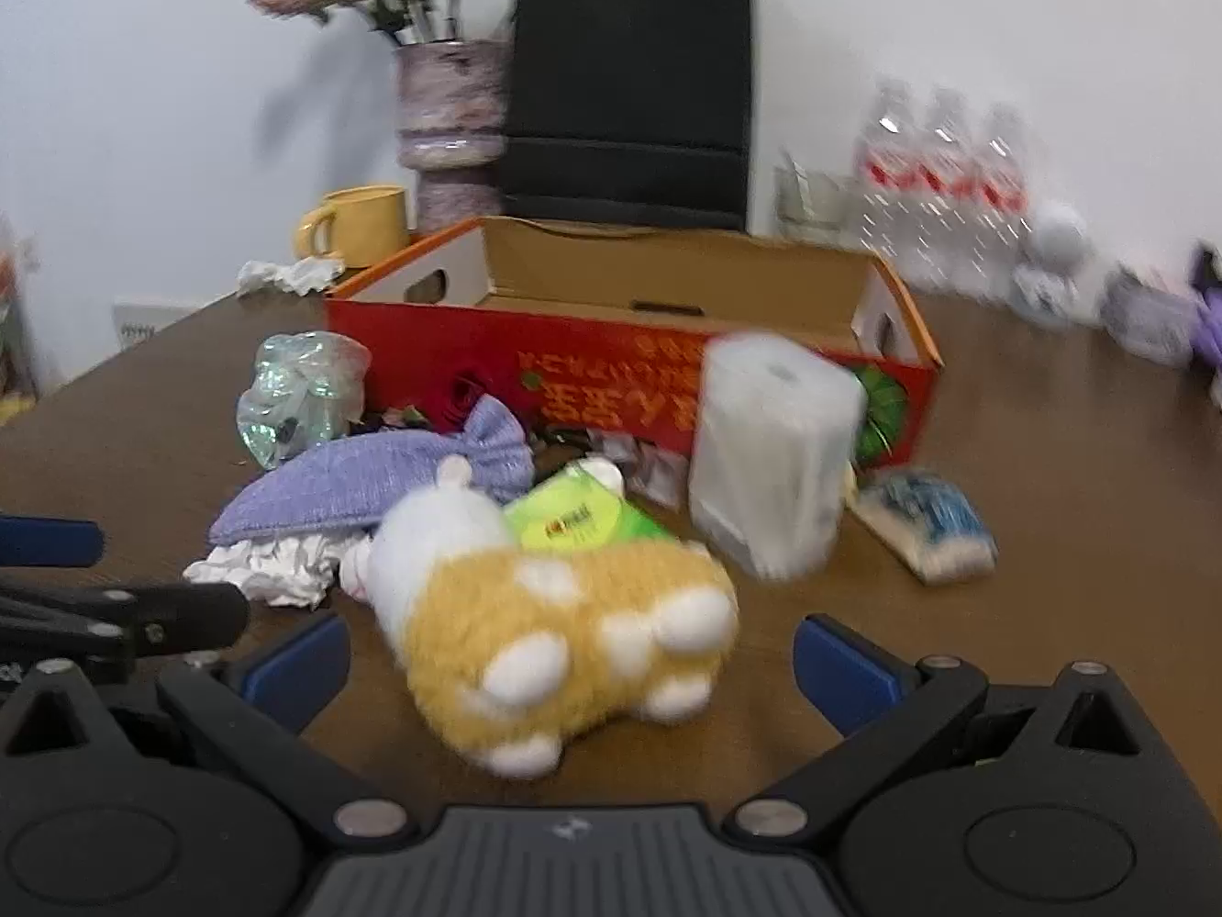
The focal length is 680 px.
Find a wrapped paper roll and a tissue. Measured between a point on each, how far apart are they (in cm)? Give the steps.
Wrapped paper roll: pixel (769, 455), depth ≈ 25.4 cm
Tissue: pixel (269, 564), depth ≈ 24.1 cm
Difference in the image plane ≈ 19.6 cm
Depth difference = 25.4 − 24.1 = 1.3 cm
Distance = √(difference in the image plane² + depth difference²) = √(19.6² + 1.3²) = 19.6 cm
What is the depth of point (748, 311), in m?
0.532
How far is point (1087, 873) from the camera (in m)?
0.038
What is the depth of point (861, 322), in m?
0.496
